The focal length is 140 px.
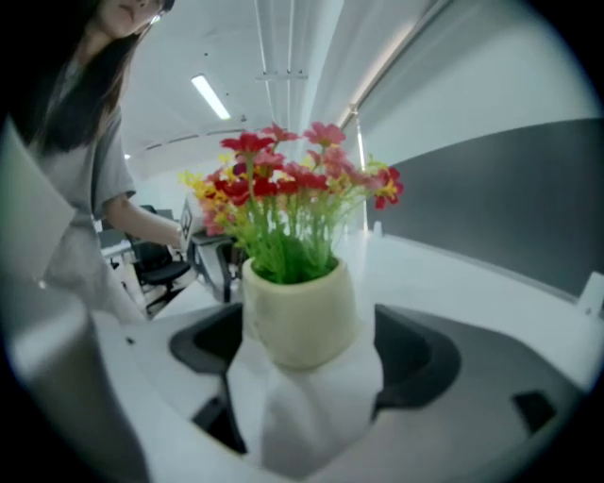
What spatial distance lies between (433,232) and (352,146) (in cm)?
124.3

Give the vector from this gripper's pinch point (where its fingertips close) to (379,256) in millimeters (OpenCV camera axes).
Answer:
(202, -9, 230)

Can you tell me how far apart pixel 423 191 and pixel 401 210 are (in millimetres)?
105

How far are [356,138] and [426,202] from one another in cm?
113.3

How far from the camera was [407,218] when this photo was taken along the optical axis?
1.247 ft

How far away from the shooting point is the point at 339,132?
88 millimetres

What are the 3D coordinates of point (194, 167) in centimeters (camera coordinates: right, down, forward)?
(-315.2, -207.8, 329.3)

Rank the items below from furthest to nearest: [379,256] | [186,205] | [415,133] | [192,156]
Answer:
1. [192,156]
2. [415,133]
3. [379,256]
4. [186,205]

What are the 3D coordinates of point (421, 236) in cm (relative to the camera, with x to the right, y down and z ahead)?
(33.3, -0.7, 33.5)

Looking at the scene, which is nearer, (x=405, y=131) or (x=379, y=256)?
(x=379, y=256)

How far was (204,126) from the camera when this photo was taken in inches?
113.42

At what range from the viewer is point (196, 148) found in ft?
10.61

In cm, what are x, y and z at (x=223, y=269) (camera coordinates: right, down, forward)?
(-8.9, 3.4, 14.5)

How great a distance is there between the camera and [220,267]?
14.6 cm

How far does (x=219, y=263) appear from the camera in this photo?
0.15m

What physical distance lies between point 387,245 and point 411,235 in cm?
8.3

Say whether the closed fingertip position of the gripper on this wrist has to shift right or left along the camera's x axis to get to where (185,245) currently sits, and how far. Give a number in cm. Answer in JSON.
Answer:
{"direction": "left", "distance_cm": 18.5}

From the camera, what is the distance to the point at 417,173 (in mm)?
300

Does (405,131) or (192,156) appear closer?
(405,131)

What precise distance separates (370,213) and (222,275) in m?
0.60

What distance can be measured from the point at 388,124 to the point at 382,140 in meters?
0.11

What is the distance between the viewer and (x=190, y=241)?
17.6 cm

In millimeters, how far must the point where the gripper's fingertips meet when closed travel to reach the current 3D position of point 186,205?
223

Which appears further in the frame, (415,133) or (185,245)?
(415,133)

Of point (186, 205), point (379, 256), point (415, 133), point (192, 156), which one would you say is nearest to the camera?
point (186, 205)

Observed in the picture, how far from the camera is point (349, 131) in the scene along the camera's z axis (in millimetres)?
1159
